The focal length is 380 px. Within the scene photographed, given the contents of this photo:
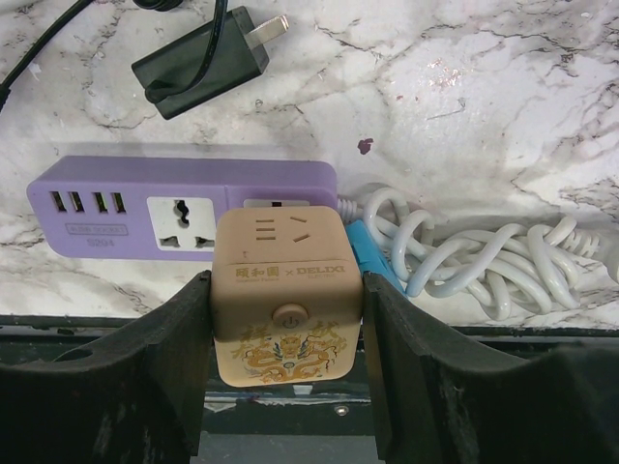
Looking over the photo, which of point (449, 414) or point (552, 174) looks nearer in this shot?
point (449, 414)

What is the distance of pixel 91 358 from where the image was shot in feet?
0.236

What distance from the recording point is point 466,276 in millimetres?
196

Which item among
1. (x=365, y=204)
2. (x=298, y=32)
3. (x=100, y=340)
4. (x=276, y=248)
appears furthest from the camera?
(x=365, y=204)

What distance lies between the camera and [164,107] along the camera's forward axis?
0.162 m

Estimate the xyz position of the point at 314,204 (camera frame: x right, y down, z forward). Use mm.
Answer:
(1, -15, 193)

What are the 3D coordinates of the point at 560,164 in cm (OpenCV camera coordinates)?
(14.0, -4.0, 21.2)

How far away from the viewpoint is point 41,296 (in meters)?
0.272

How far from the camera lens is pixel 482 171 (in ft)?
0.705

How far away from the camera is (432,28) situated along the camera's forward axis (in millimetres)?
175

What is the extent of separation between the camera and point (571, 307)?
8.12 inches

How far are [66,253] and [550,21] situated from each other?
0.274 metres

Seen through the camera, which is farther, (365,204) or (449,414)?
(365,204)

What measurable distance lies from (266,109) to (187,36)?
0.184 feet

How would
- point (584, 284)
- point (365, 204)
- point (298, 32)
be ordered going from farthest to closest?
1. point (584, 284)
2. point (365, 204)
3. point (298, 32)

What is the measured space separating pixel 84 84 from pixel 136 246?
0.087m

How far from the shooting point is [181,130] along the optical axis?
0.202 metres

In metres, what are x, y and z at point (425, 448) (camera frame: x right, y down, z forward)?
(0.023, 0.043, 0.076)

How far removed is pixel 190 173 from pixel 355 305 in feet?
0.380

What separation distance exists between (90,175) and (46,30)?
0.223 ft

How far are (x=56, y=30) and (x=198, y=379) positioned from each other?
0.174 metres

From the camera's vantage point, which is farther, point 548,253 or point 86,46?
point 548,253

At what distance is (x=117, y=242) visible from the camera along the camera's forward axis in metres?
0.206
